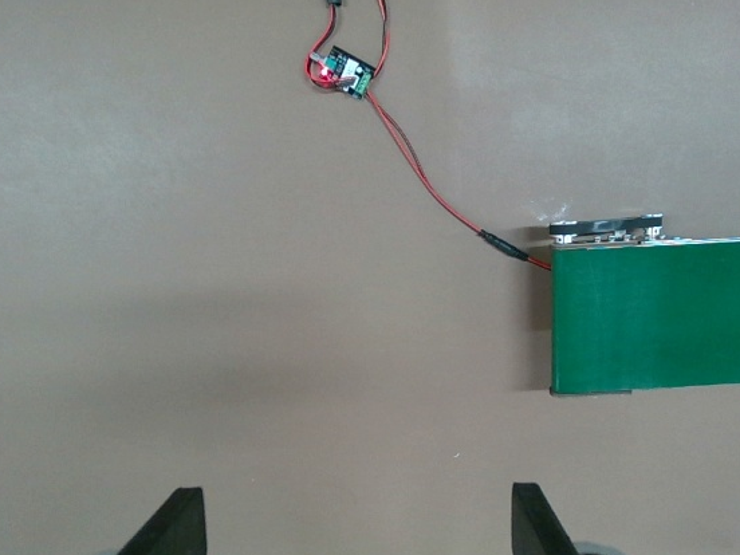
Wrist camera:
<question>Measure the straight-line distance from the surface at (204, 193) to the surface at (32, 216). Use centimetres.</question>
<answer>Roughly 19.5 centimetres in a straight line.</answer>
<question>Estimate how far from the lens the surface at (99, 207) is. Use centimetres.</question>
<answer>Maybe 58.5 centimetres.</answer>
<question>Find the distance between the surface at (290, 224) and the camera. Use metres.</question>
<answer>0.577 metres.</answer>
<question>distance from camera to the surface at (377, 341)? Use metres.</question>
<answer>I'd estimate 0.593 metres.</answer>
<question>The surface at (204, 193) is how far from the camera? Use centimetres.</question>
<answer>The depth is 57.6 centimetres.</answer>
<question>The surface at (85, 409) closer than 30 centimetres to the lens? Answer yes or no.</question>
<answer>No</answer>
